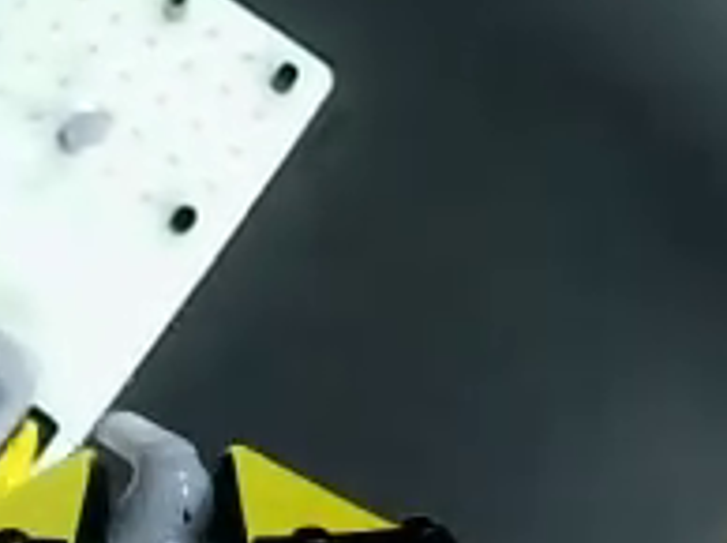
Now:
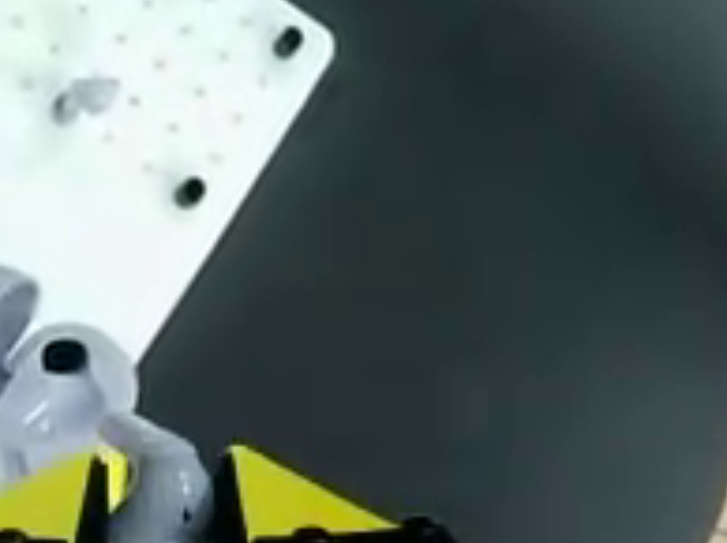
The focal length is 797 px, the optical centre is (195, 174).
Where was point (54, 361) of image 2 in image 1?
out of view
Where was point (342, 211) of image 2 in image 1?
[337, 240]
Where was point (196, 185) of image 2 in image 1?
[189, 212]
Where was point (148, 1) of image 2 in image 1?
[151, 39]
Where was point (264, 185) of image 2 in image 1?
[259, 212]
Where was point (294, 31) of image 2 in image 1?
[290, 67]
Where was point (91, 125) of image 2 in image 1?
[94, 155]
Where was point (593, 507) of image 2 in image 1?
[590, 541]
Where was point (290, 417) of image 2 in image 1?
[276, 437]
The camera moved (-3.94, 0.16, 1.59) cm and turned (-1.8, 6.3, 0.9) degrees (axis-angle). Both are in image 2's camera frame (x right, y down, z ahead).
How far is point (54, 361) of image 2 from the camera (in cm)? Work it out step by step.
Same point in image 1: out of view, so can't triangulate
Estimated depth ~ 14.1 cm
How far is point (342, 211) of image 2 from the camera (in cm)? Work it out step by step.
Same point in image 1: (337, 240)
Lens distortion: small
With the camera's turn undone = (337, 240) rotated by (1.8, -6.3, -0.9) degrees = (249, 213)
Disparity in x = 249 - 342 = -93 px
Pixels from centre = 249 - 195 = 54 px
Depth = (focal length * move right - pixels from centre * move ahead) / disparity = (797 * (-3.94) - 54 * 1.59) / (-93) = (-3140.18 - 85.86) / (-93) = -3226.04 / (-93) = 34.7 cm
